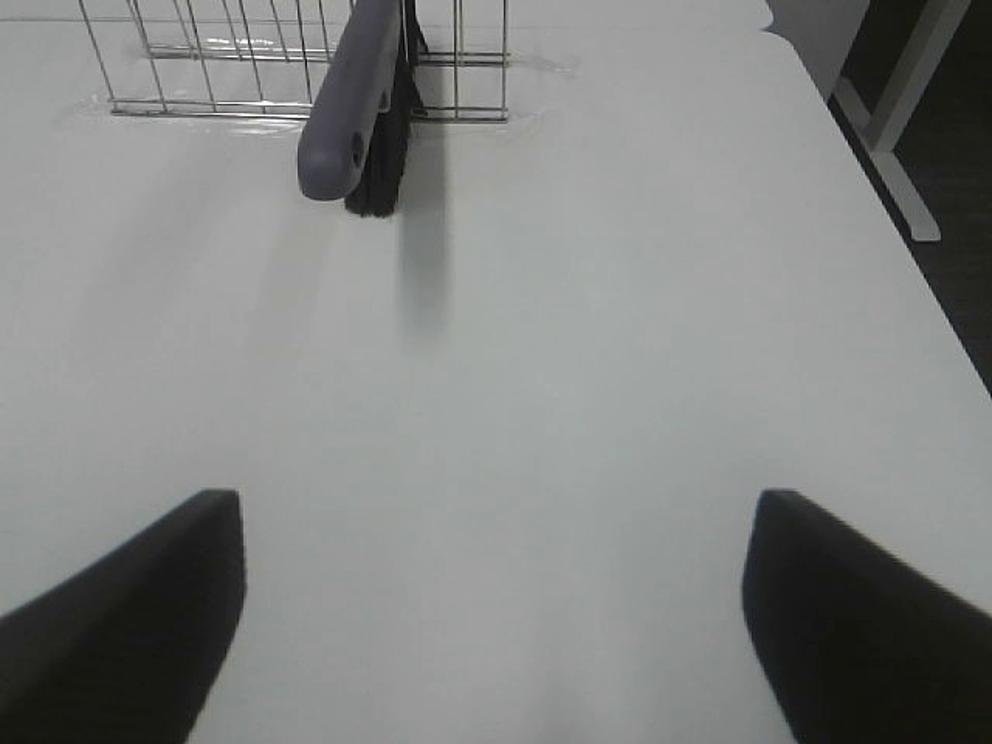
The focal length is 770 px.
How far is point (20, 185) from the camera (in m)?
0.53
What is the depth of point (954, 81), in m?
2.01
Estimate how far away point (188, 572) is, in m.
0.10
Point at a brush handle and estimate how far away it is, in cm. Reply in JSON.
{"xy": [332, 151], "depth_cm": 34.8}
